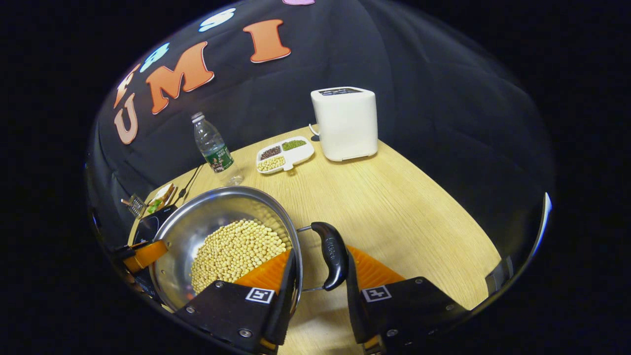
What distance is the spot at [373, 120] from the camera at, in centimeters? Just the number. 26.0
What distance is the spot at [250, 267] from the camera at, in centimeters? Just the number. 16.0
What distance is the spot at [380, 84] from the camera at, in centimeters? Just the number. 52.6
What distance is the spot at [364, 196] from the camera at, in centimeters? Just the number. 24.5
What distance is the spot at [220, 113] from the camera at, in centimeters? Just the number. 49.9
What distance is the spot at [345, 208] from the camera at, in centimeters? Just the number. 23.4
